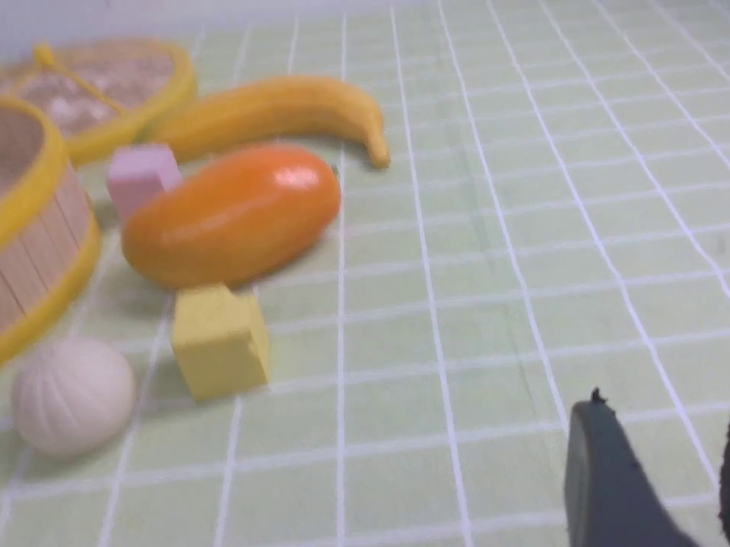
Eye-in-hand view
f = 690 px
**Depth to point (344, 127), please.**
Looks like 0.493 meters.

**How far back from the lens is point (151, 415)?**
0.328 meters.

**dist point (576, 60) to point (695, 304)?**
0.288 meters

**For this image, is point (192, 414) less than 0.2 meters away from the camera? (Y/N)**
N

